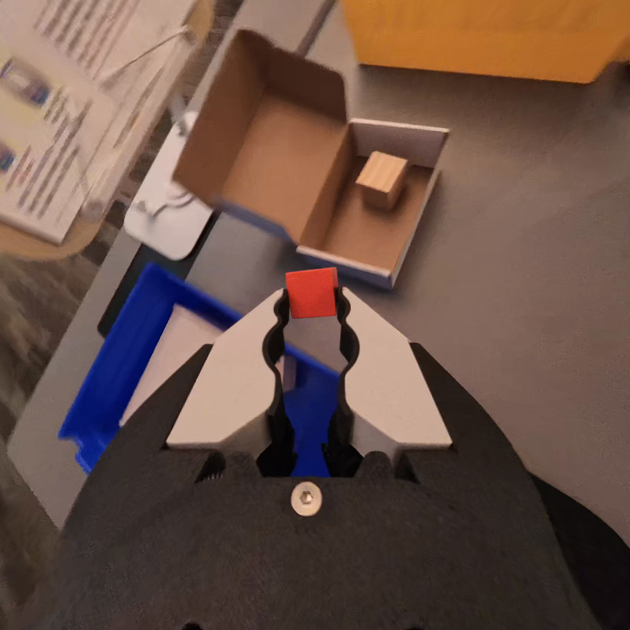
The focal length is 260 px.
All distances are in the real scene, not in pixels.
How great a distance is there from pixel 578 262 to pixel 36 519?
95.72 inches

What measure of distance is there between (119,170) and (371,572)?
1.151 ft

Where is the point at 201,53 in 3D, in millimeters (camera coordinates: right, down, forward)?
(-654, -1506, 1525)

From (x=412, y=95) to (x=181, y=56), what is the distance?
0.862 ft

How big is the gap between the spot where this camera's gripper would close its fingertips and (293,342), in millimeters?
183

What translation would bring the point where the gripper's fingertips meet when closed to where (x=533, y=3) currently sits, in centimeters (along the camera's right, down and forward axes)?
(19.0, -25.6, 7.7)

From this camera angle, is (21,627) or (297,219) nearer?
(21,627)

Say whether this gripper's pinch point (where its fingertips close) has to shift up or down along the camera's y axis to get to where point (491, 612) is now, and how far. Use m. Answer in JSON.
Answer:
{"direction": "down", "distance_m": 0.057}

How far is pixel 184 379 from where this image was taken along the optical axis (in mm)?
81

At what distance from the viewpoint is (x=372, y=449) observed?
0.068 metres

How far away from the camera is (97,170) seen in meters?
0.261

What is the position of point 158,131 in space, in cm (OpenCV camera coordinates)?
(-92.0, -107.8, 155.1)

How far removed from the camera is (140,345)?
0.315 m

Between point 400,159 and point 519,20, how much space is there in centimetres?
15.1

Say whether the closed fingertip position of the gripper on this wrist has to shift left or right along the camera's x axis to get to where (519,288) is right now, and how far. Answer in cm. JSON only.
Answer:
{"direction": "right", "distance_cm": 20.4}

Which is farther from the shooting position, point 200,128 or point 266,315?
point 200,128

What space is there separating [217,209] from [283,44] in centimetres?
33.8

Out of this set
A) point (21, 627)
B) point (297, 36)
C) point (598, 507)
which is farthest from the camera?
point (297, 36)

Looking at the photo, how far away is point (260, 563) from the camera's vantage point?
0.043 metres

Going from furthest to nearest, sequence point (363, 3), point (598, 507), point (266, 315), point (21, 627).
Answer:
point (363, 3), point (598, 507), point (266, 315), point (21, 627)

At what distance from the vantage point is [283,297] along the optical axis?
0.402 feet

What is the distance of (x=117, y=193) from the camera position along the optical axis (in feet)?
0.910

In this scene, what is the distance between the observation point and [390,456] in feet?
0.209

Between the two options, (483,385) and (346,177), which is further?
(346,177)

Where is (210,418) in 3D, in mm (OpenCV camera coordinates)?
(-27, 27, 69)

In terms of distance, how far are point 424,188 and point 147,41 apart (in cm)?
31.3

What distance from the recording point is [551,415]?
0.240m
